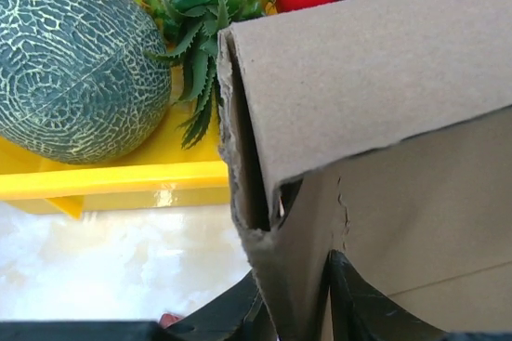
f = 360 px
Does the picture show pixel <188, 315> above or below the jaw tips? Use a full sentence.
Pixel <188, 315> appears below the jaw tips in the picture.

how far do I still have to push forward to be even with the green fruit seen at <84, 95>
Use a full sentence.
To be level with the green fruit seen at <84, 95>, the gripper must still advance 0.095 metres.

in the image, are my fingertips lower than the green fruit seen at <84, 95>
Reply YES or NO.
YES.

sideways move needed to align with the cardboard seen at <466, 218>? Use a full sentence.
I need to move sideways to line up with the cardboard seen at <466, 218>, and the move is 0.087 metres to the right.

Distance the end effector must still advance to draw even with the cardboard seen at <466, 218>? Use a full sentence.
The gripper's remaining advance to be level with the cardboard seen at <466, 218> is 0.042 metres.

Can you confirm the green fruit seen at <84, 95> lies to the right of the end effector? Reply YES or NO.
NO

